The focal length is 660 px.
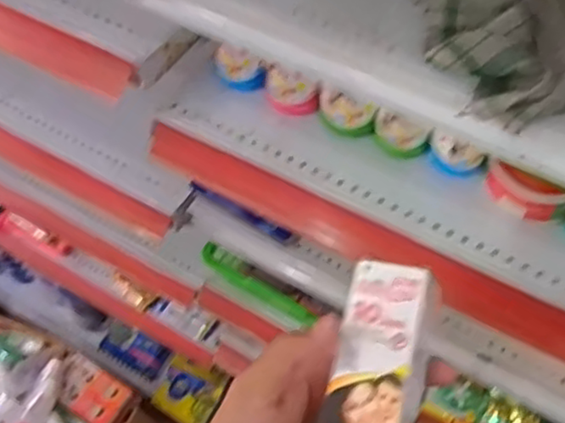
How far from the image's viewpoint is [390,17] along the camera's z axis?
0.45 m

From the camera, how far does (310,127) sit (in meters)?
0.59

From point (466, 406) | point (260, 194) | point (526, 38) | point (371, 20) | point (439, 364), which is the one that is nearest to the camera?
point (439, 364)

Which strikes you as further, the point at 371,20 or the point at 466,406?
the point at 466,406

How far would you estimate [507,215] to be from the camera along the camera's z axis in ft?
1.76

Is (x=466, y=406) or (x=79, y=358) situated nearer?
(x=466, y=406)

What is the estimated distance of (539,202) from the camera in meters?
0.52

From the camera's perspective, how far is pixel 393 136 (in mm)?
545

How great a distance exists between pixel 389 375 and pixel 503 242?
23.8 centimetres

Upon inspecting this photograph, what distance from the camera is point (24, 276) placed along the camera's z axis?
5.270ft

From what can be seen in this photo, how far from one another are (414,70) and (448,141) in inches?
4.50

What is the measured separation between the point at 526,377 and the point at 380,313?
0.39 m

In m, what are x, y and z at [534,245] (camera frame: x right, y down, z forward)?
(0.203, 0.026, 0.522)

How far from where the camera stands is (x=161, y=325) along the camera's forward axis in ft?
3.97

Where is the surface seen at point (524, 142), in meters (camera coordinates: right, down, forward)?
(0.152, -0.043, 0.404)

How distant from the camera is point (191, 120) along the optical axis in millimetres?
607

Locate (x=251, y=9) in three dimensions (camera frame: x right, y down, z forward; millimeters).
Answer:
(-21, -142, 456)

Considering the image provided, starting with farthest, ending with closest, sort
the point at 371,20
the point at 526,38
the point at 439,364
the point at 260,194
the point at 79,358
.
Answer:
the point at 79,358 → the point at 260,194 → the point at 371,20 → the point at 526,38 → the point at 439,364

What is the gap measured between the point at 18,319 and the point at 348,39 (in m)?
1.29

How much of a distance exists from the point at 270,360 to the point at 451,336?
38.5 centimetres

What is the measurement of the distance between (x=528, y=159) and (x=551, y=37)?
76 millimetres

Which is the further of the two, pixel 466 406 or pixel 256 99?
pixel 466 406

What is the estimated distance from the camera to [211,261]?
2.816 feet
